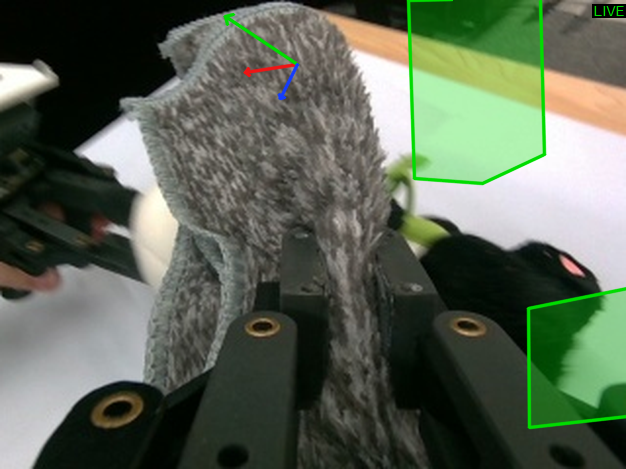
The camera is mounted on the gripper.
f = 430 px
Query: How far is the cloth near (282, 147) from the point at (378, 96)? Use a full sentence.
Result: Measured in 3D, the distance from the cloth near (282, 147) to the point at (378, 96) is 31.6 centimeters.
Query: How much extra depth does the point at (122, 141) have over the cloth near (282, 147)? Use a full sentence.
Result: Taking the cloth near (282, 147) as the reference, the point at (122, 141) is farther away by 35.9 centimeters.
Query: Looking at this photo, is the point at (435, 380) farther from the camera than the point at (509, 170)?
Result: no
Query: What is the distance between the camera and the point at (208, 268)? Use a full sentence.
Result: The depth of the point at (208, 268) is 11.5 centimeters.
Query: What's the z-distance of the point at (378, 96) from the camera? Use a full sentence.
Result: Seen from the camera, the point at (378, 96) lies at a depth of 40.3 centimeters.
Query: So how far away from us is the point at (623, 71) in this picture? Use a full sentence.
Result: The point at (623, 71) lies at roughly 121.0 centimeters from the camera.
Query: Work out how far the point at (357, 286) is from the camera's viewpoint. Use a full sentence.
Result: From the viewpoint of this photo, the point at (357, 286) is 8.8 centimeters away.
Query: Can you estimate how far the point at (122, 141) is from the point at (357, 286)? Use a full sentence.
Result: The distance from the point at (357, 286) to the point at (122, 141) is 46.0 centimeters.
